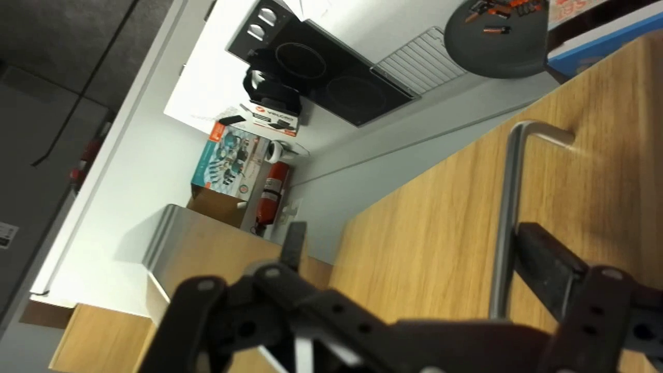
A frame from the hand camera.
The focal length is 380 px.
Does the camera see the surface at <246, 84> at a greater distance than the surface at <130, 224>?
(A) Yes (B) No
(B)
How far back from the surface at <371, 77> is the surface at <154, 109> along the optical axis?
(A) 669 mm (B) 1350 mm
(A)
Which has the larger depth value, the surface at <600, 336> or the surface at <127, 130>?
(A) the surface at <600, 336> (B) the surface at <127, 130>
(B)
